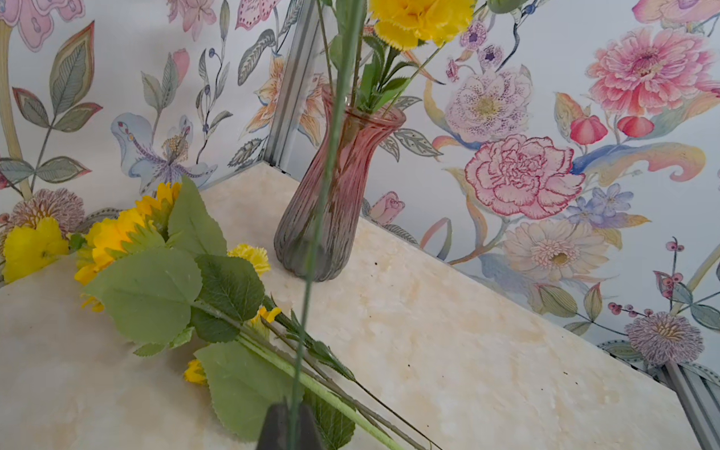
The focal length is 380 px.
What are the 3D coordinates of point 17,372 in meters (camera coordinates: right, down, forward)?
(-0.271, 0.110, 0.265)

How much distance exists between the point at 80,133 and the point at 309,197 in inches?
10.06

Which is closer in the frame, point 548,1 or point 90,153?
point 90,153

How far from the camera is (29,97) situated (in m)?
0.28

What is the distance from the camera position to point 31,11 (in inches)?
10.06

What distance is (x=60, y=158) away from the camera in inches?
13.12

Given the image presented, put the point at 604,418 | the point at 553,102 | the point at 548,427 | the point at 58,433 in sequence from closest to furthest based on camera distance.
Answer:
1. the point at 58,433
2. the point at 548,427
3. the point at 604,418
4. the point at 553,102

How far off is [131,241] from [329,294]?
263 mm

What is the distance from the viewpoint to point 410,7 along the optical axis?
10.00 inches

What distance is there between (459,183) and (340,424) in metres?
0.48

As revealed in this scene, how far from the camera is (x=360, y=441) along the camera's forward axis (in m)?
0.36

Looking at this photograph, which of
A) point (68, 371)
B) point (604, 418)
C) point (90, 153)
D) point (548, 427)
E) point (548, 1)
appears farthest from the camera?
point (548, 1)

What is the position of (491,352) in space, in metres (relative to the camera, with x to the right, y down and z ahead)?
(0.160, 0.151, 0.536)

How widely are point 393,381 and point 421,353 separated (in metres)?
0.07

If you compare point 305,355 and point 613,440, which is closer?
point 305,355

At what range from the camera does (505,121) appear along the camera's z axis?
65.3cm

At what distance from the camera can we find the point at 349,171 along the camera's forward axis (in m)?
0.44

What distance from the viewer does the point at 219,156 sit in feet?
1.99

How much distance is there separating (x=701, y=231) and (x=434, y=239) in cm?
35.7

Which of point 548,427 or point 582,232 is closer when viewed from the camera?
point 548,427

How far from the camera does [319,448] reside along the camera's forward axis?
79 millimetres

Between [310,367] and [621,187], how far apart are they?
529 millimetres

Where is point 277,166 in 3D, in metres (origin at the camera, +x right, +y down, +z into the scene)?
(-0.174, -0.115, 0.773)
